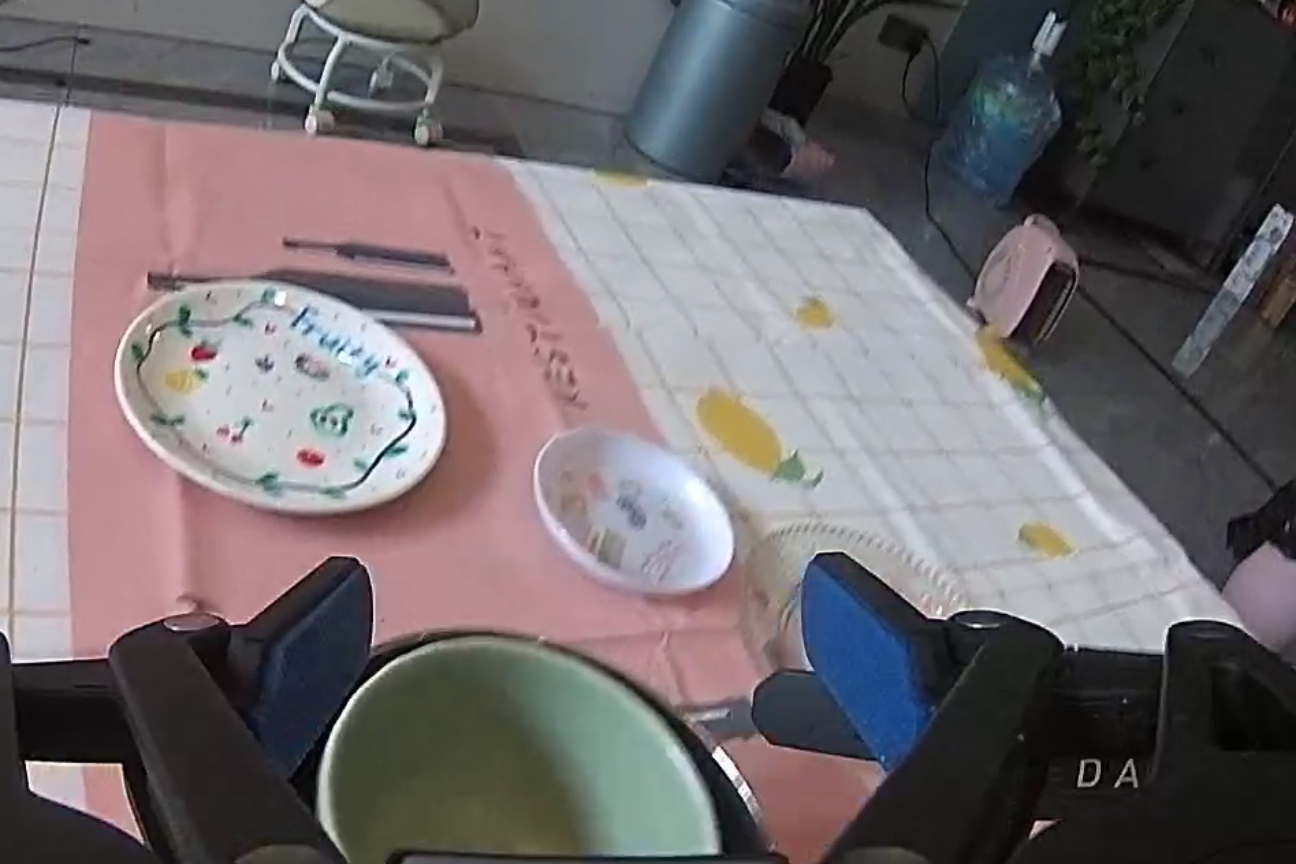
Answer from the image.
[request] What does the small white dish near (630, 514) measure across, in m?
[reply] 0.099 m
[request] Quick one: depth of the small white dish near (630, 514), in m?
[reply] 0.464 m
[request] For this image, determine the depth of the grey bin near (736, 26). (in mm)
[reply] 1830 mm
